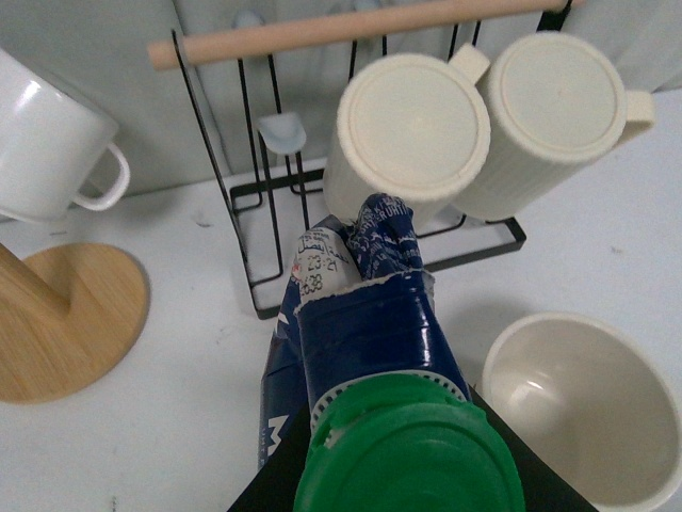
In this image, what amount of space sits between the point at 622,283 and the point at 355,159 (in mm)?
270

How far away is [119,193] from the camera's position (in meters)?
0.264

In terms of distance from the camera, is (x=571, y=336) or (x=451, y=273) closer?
(x=571, y=336)

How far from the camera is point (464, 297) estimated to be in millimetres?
329

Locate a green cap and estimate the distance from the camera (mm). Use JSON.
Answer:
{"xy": [410, 453], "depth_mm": 54}

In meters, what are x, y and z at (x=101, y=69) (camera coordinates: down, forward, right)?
(-0.117, 0.256, -0.145)

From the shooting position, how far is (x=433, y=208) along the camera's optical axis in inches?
8.18

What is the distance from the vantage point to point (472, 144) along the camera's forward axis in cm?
20.0

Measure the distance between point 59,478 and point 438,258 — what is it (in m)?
0.298

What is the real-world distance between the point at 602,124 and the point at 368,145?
120 mm

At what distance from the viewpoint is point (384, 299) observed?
63 mm

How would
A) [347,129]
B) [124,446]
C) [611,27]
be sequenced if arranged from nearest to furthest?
[347,129] → [124,446] → [611,27]

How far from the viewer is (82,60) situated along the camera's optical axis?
0.248 m

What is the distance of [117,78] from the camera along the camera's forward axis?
0.866ft

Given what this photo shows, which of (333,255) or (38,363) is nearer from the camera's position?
(333,255)

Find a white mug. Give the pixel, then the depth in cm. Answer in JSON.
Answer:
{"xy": [43, 144], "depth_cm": 20.7}

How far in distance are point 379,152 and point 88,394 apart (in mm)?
250

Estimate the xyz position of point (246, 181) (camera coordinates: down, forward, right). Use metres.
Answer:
(-0.074, 0.390, -0.086)

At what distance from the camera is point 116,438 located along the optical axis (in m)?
0.267
